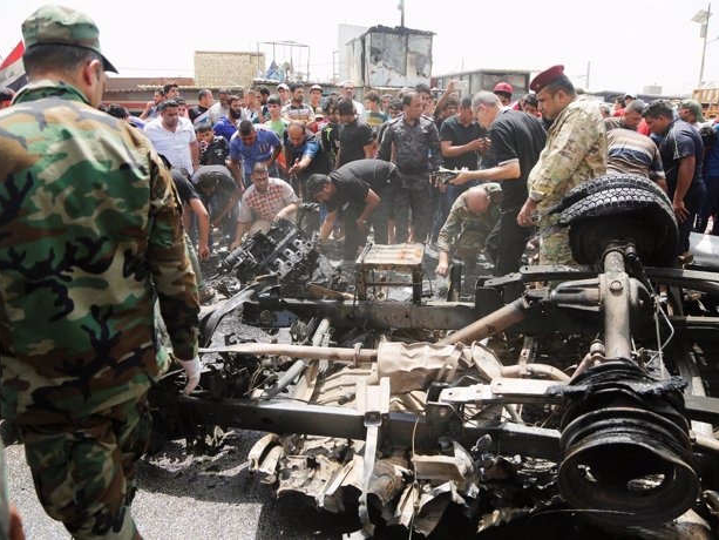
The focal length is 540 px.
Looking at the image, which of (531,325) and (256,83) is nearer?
(531,325)

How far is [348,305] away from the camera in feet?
13.5

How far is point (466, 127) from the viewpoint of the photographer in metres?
7.90

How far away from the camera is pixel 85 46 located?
199cm

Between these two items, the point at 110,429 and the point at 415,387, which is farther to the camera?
the point at 415,387

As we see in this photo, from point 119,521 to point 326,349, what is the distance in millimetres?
1434

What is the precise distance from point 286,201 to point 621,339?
17.9 ft

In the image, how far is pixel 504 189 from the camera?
5.31 meters

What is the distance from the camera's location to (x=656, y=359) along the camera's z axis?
119 inches

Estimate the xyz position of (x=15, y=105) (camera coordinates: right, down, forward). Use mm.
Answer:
(-1183, -568, 1871)

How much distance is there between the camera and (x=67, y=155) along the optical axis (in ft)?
5.92

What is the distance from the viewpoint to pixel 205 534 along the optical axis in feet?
9.09

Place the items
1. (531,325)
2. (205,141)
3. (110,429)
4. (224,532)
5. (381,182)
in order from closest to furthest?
(110,429)
(224,532)
(531,325)
(381,182)
(205,141)

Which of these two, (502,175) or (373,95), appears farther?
(373,95)

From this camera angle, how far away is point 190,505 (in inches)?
117

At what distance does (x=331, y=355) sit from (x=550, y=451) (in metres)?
1.28

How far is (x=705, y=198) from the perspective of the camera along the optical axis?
811 centimetres

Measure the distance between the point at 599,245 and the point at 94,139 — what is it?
2909 millimetres

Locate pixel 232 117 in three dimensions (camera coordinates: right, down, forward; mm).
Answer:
(-2251, -2702, 9624)

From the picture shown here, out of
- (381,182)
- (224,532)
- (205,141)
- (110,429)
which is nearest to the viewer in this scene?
(110,429)

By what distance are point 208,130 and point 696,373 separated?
305 inches

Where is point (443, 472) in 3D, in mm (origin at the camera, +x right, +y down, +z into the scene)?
(399, 954, 2543)

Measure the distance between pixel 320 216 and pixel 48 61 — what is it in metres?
6.79
